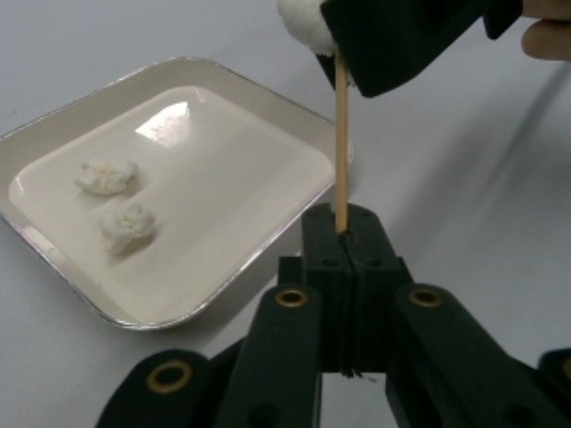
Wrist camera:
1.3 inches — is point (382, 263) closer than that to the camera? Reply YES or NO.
NO
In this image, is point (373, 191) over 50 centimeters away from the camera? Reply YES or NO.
NO
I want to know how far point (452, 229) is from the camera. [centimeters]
19.7 centimeters
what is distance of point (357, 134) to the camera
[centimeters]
24.3 centimeters
